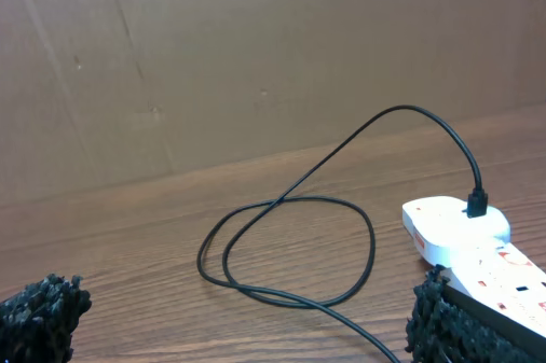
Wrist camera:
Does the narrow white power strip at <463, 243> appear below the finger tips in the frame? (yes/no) no
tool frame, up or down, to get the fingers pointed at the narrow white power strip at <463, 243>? down
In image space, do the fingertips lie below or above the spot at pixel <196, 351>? above
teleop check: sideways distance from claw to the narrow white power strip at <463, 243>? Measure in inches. 6.8 inches to the right
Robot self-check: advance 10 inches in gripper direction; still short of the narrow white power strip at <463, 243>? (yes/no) no
